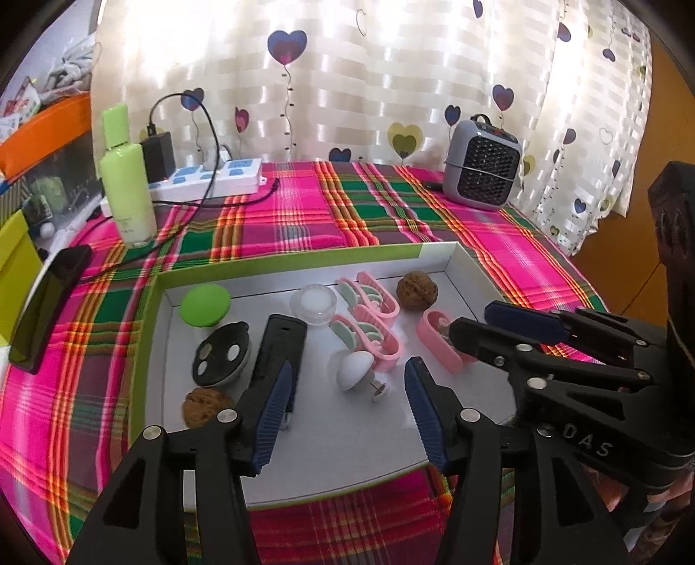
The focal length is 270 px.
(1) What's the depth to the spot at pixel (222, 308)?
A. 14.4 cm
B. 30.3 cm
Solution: A.
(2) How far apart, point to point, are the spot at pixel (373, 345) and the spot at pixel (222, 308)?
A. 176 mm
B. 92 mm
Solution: B.
